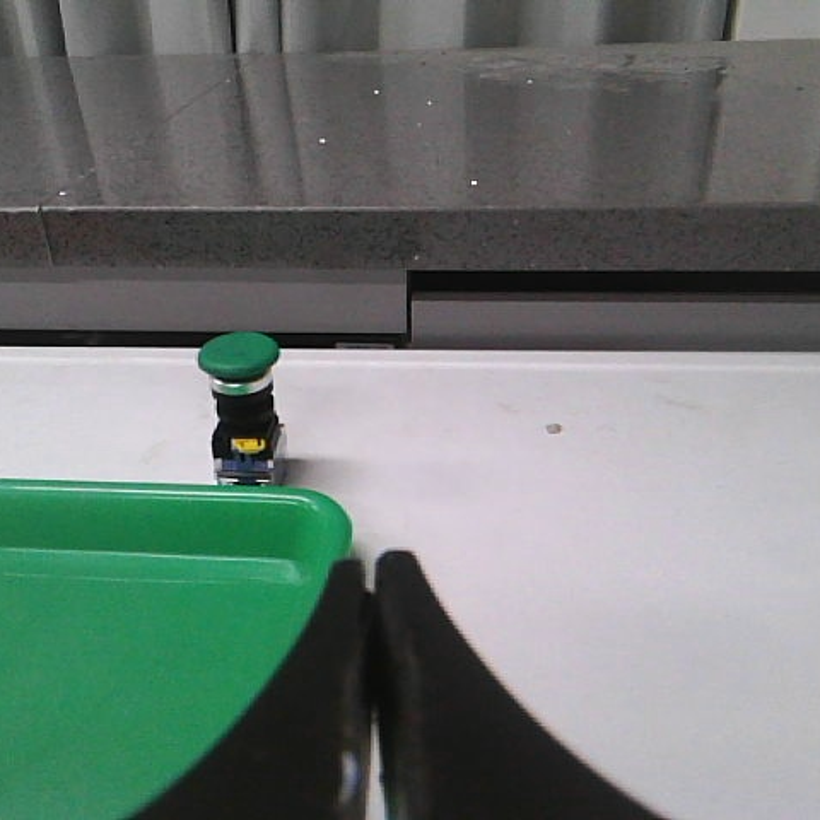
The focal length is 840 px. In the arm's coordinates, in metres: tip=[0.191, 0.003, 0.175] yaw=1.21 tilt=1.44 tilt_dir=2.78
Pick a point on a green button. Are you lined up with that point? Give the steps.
Green button: pixel (236, 357)
Spot straight below the gripper: below the picture
Error right in the picture ≈ -0.066 m
Error up in the picture ≈ 0.260 m
Picture right, in the arm's axes = (cos(yaw), sin(yaw)) = (cos(1.21), sin(1.21)) = (0.353, 0.936)
Picture up, in the arm's axes = (-sin(yaw), cos(yaw)) = (-0.936, 0.353)
Move = error right × picture right + error up × picture up = -0.066 × (0.353, 0.936) + 0.260 × (-0.936, 0.353) = (-0.267, 0.030) m
New position = tip + move = (0.191, 0.003) + (-0.267, 0.030) = (-0.076, 0.033) m
Length of the move = √((-0.267)² + 0.030²) = 0.269 m
Lined up (within 0.02 m)? 0.269 ≥ 0.02, so no
